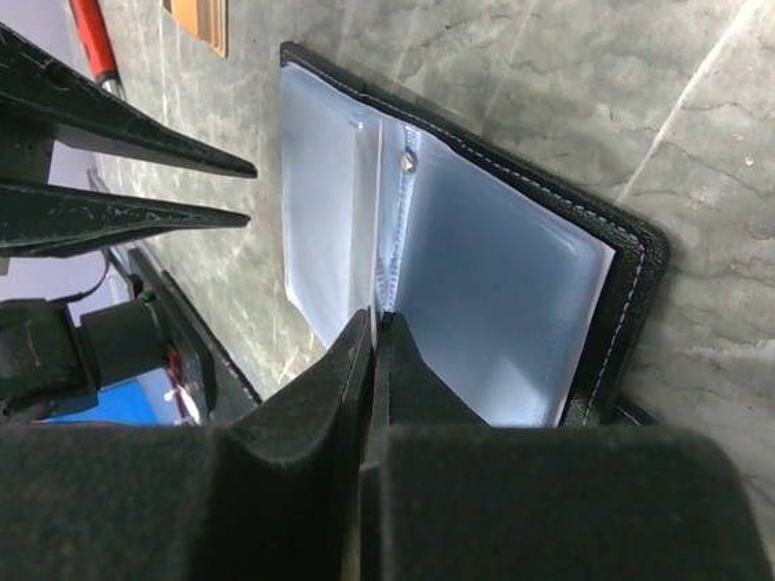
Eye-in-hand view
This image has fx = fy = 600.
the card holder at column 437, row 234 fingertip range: 0.03 metres.
